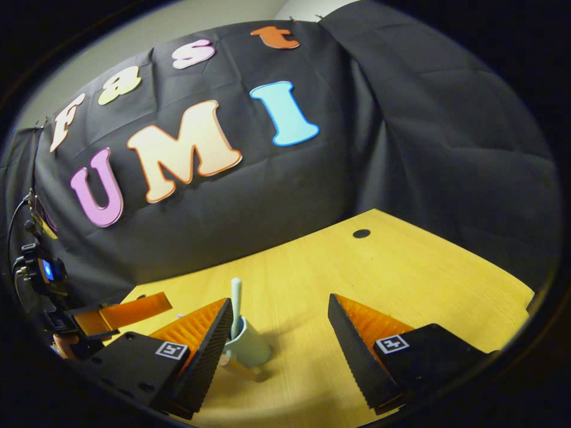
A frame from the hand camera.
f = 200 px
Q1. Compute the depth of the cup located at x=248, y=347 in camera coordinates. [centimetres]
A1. Roughly 17.2 cm from the viewpoint.

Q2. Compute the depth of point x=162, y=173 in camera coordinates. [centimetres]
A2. Roughly 51.3 cm from the viewpoint.

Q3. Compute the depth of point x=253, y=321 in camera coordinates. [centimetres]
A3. Roughly 29.9 cm from the viewpoint.

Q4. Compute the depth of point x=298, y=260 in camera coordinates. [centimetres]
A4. Roughly 47.7 cm from the viewpoint.

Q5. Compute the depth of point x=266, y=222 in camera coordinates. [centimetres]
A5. Roughly 61.3 cm from the viewpoint.

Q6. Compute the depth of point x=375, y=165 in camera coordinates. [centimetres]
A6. Roughly 64.8 cm from the viewpoint.

